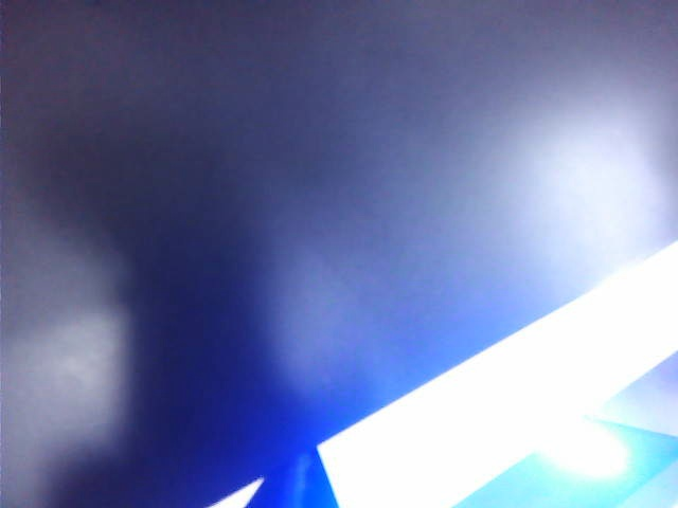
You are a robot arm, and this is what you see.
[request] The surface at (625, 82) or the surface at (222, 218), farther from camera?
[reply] the surface at (625, 82)
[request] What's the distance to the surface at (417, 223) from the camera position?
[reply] ~0.101 m
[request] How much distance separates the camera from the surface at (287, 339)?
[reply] ~0.093 m
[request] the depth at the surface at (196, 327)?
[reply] ~0.088 m
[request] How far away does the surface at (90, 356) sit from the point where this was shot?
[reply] ~0.083 m
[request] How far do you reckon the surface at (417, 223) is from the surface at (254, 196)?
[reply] ~0.034 m
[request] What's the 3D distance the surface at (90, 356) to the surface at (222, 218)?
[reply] ~0.033 m
